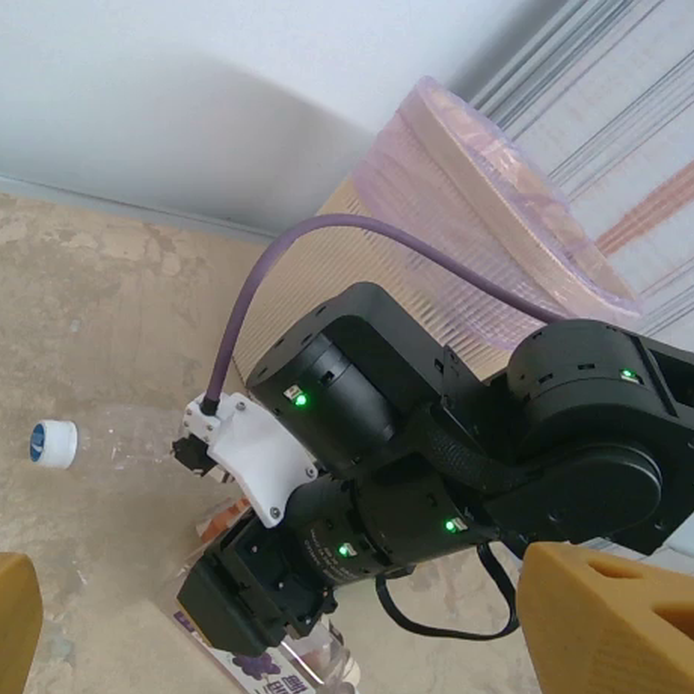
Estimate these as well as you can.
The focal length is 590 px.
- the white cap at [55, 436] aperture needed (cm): 3.0
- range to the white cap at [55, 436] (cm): 37.3
